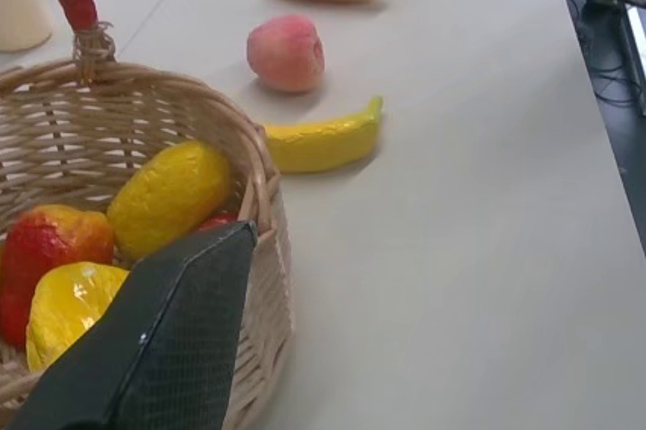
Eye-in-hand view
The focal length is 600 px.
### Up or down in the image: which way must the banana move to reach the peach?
Up

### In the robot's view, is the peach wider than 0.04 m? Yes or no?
Yes

